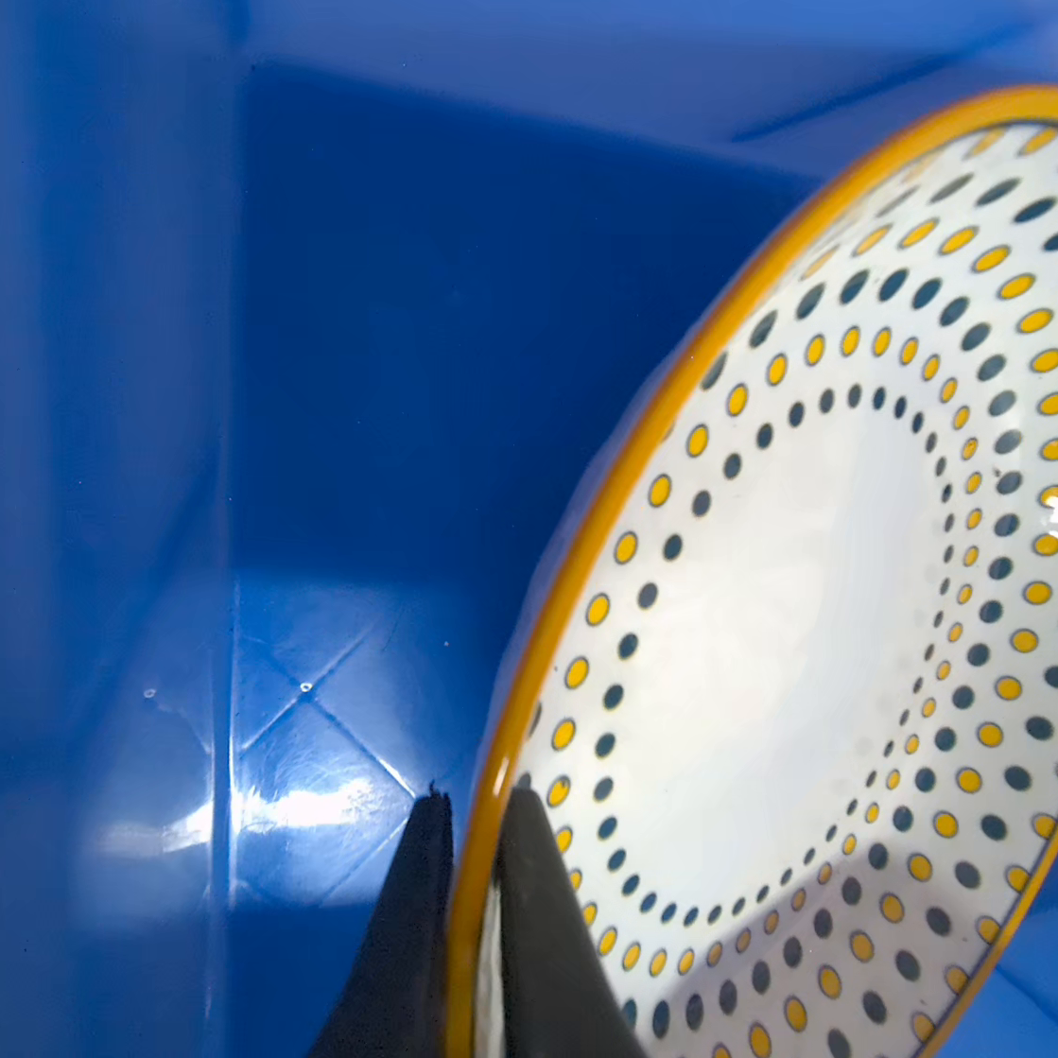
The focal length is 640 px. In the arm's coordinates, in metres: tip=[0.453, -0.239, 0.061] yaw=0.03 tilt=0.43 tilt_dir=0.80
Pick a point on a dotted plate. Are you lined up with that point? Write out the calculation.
Dotted plate: pixel (809, 702)
Going straight down, the gripper lands at: (399, 699)
Offset right in the image ≈ 0.113 m
Offset up in the image ≈ -0.020 m
Image right, in the arm's axes = (cos(yaw), sin(yaw)) = (cos(0.03), sin(0.03)) = (1.000, 0.030)
Image up, in the arm's axes = (-sin(yaw), cos(yaw)) = (-0.030, 1.000)
Move = offset right * image right + offset up * image up = 0.113 * (1.000, 0.030) + (-0.020) * (-0.030, 1.000) = (0.114, -0.017) m
New position = tip + move = (0.453, -0.239) + (0.114, -0.017) = (0.567, -0.256) m
Distance to move = sqrt(0.114^2 + (-0.017)^2) = 0.115 m
Lined up (within 0.02 m)? 0.115 >= 0.02, so no
